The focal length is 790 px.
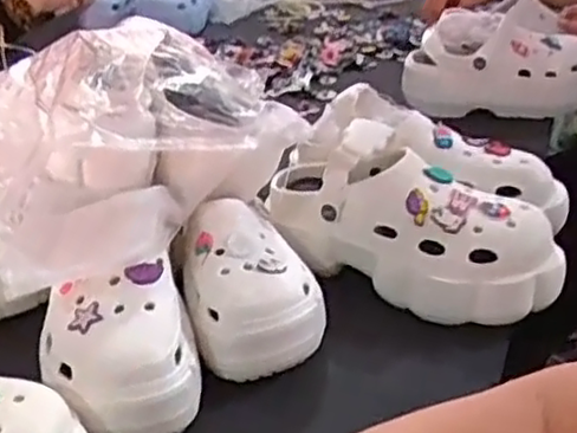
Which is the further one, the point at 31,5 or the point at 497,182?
the point at 31,5

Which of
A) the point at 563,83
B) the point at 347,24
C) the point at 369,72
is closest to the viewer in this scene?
the point at 563,83

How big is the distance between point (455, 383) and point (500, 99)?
52.9 cm

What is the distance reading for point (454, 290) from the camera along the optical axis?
64.9cm

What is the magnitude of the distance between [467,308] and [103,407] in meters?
0.301

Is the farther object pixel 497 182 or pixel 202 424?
pixel 497 182

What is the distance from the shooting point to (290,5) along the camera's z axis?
60.74 inches

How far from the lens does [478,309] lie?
0.651 meters

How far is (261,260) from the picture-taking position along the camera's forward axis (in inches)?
24.63

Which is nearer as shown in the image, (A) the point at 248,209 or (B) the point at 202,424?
(B) the point at 202,424

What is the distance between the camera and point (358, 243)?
68.7cm

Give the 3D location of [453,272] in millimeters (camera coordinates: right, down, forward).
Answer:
(134, 46, 648)

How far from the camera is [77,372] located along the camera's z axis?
53.7 cm

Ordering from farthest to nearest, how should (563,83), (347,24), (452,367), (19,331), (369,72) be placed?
(347,24) → (369,72) → (563,83) → (19,331) → (452,367)

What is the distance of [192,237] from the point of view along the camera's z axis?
0.659 metres

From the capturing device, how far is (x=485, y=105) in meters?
1.050

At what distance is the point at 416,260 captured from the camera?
0.665m

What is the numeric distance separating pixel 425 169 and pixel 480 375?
0.596ft

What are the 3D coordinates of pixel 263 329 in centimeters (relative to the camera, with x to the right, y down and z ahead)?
(-1.9, 8.2, 58.0)

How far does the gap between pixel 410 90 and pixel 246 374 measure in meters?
0.577

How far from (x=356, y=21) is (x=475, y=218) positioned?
890 mm

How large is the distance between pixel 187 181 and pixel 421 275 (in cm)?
20.9

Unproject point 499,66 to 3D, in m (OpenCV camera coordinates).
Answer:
(0.270, -0.192, 1.025)
